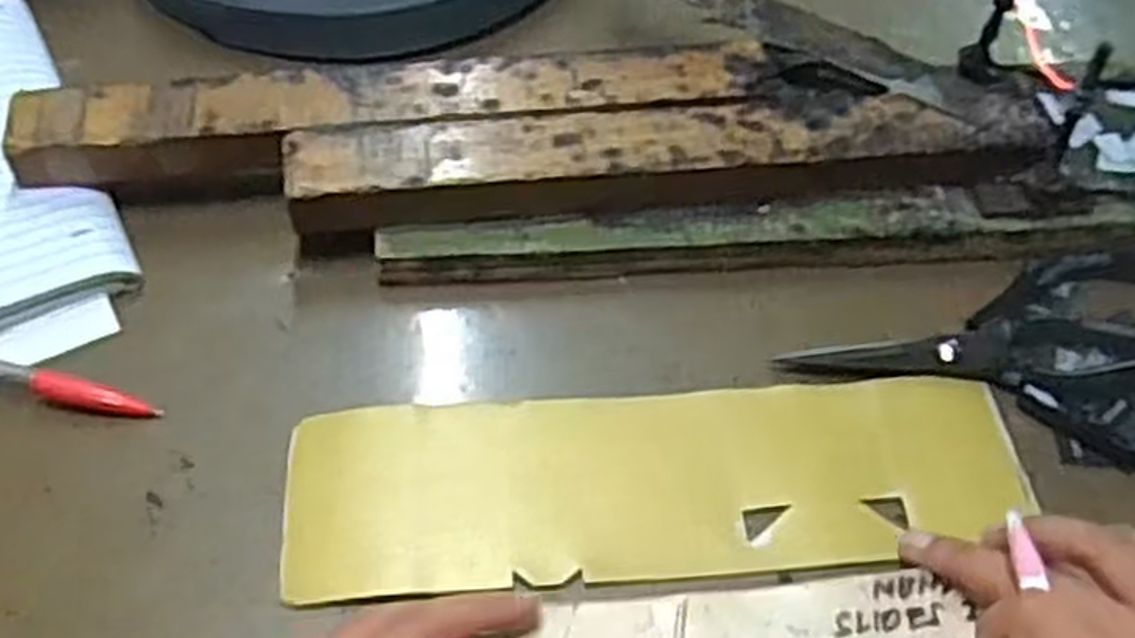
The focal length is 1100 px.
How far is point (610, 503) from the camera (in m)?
0.41
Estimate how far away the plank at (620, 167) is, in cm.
46.4
